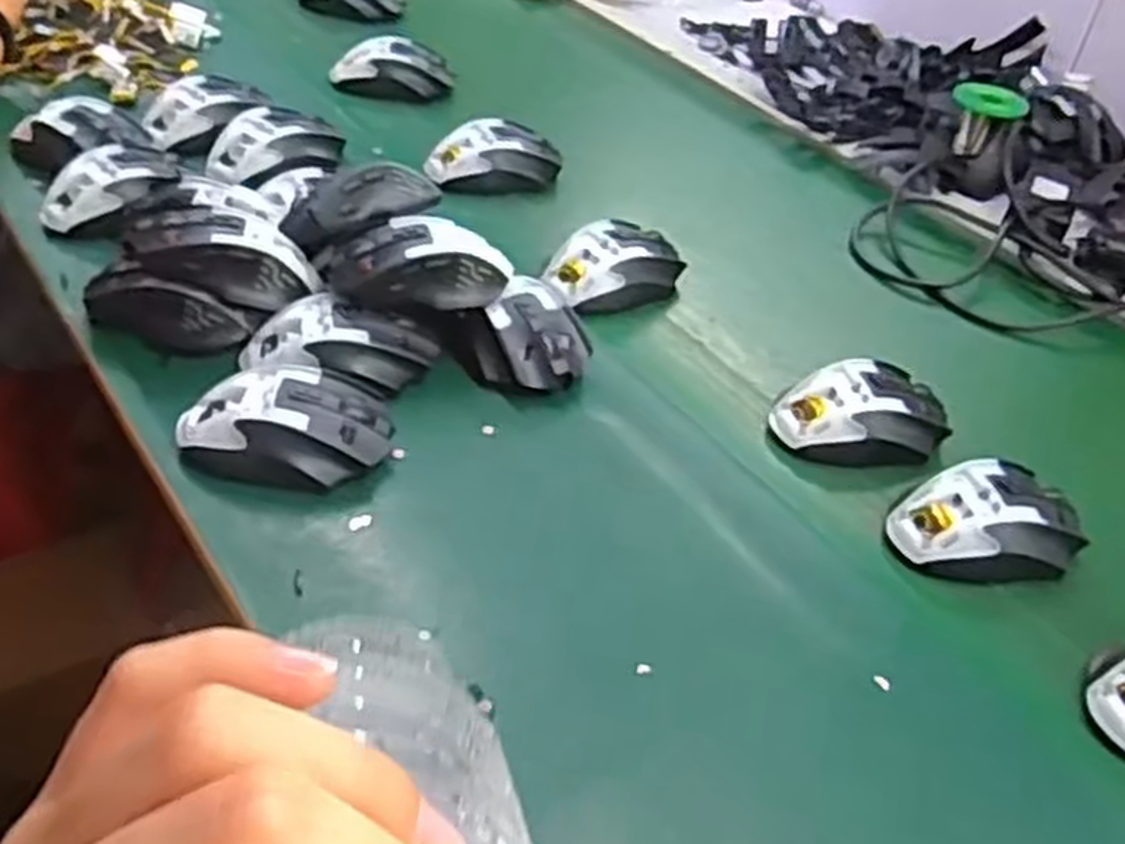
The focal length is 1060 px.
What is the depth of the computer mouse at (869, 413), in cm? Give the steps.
Opposite edges: (767, 415), (947, 415)
Real size ≈ 11.7 cm
Size in the image = 947 - 767 = 180 px
Distance = focal length * real size / size in the image = 1060 * 11.7 / 180 = 68.9 cm
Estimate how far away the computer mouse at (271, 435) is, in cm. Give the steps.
Opposite edges: (176, 420), (391, 448)
Real size ≈ 12.4 cm
Size in the image = sqrt((391 - 176)^2 + (448 - 420)^2) = 217 px
Distance = focal length * real size / size in the image = 1060 * 12.4 / 217 = 60.6 cm
